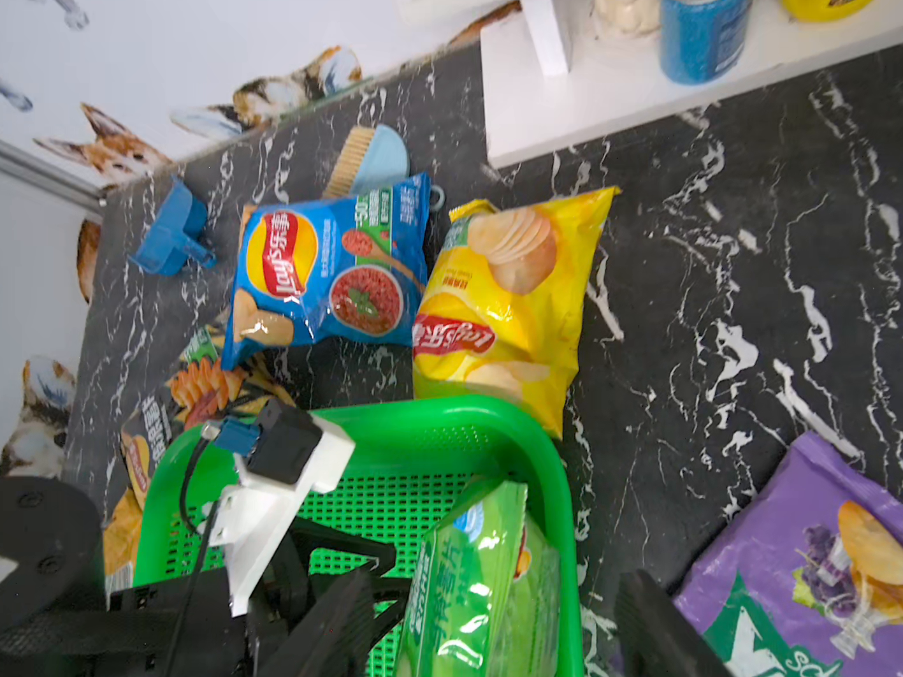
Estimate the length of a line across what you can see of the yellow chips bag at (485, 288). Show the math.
Actual span ≈ 12.3 cm
Opposite edges: (430, 276), (581, 311)
Apparent span = √((581 - 430)² + (311 - 276)²) = 155 px
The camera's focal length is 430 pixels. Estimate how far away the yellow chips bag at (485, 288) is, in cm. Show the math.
Depth = focal length × actual span / apparent span = 430 × 12.3 / 155 = 34.1 cm
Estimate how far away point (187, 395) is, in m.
0.437
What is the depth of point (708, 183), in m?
0.353
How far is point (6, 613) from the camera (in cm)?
15.2
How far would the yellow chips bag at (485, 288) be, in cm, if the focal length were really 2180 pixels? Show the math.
Depth = focal length × actual span / apparent span = 2180 × 12.3 / 155 = 173.0 cm
